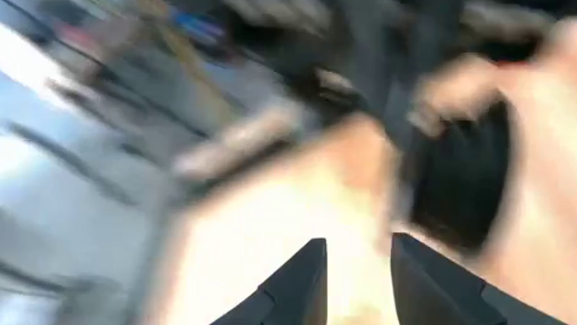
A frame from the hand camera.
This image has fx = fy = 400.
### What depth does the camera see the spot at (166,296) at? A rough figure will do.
~66 centimeters

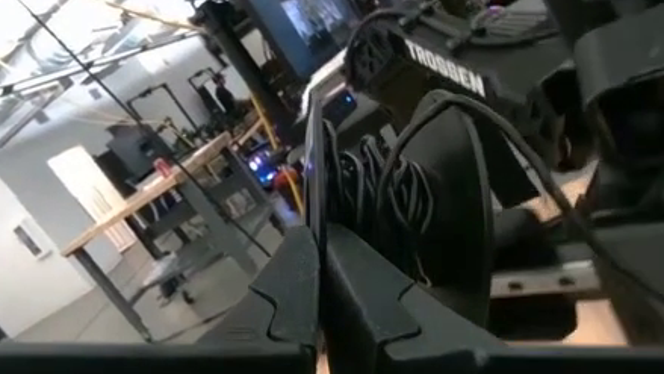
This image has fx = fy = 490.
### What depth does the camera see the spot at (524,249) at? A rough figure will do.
~22 centimeters

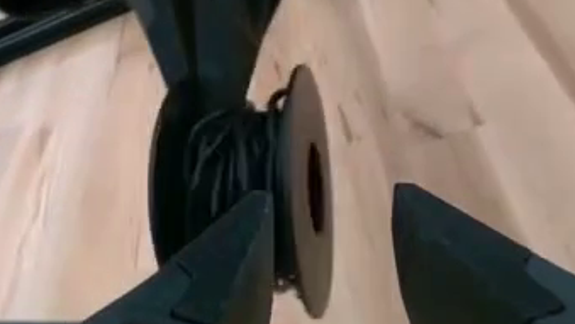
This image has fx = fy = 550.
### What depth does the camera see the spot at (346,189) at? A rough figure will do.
~31 centimeters

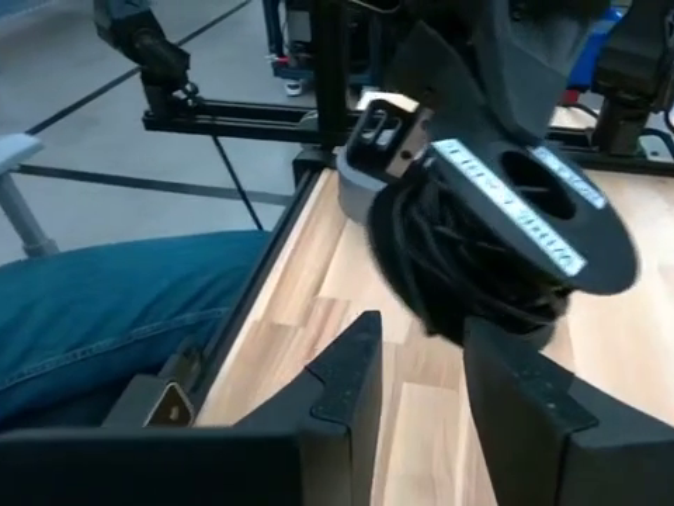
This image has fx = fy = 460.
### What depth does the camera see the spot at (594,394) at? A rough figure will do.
~6 centimeters

